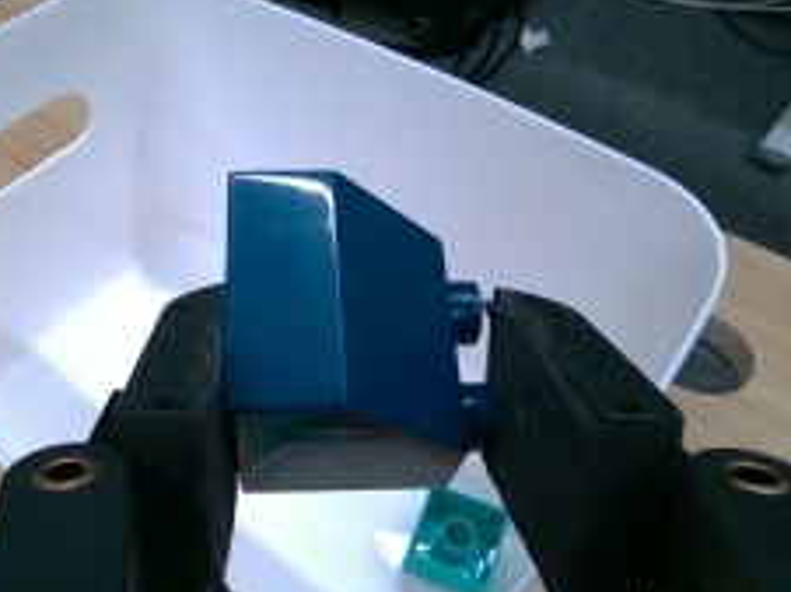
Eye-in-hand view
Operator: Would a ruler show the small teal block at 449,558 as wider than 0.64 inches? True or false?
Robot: True.
